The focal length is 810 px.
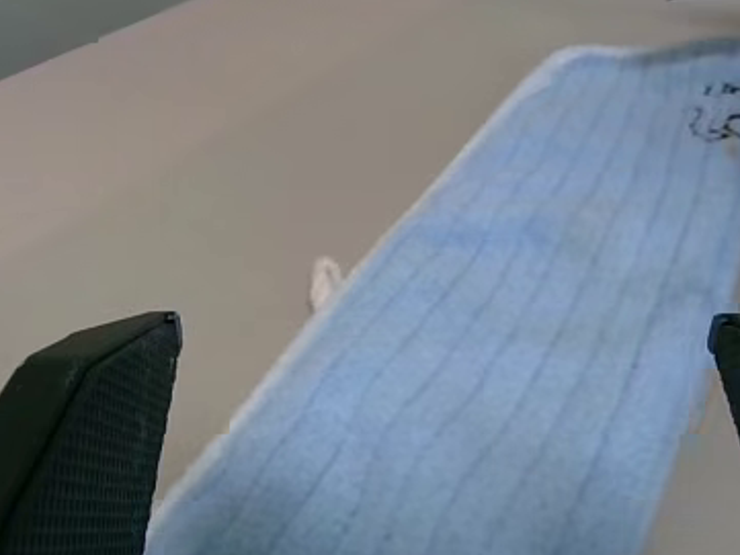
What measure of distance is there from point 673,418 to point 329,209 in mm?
140

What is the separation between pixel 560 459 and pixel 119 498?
0.121 m

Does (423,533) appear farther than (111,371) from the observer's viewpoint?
Yes

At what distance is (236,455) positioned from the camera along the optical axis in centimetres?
18.6

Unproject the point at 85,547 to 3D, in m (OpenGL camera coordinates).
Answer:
(-0.025, -0.024, -0.071)

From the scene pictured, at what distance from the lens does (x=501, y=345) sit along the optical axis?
0.212 m

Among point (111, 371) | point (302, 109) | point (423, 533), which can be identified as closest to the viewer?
point (111, 371)

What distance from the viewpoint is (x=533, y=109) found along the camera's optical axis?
32.6 cm

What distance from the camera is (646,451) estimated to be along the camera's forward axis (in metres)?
0.179

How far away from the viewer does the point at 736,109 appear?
30.3 centimetres

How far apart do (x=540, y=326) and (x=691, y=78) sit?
167mm

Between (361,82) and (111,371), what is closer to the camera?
(111,371)

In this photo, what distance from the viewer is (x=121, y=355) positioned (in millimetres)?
82

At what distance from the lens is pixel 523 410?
192 mm

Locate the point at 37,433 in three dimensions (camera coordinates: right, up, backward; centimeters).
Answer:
(-2.8, -1.3, -6.7)

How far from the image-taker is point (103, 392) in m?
0.077

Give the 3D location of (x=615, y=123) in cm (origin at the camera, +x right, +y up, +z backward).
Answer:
(9.3, 5.8, -30.7)

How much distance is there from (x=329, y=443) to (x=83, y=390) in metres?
0.120

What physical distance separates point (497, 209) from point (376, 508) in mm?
124

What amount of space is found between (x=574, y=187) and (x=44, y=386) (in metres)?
0.227

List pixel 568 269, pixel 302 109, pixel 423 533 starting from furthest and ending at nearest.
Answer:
pixel 302 109, pixel 568 269, pixel 423 533

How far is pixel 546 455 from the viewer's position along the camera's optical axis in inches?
7.10
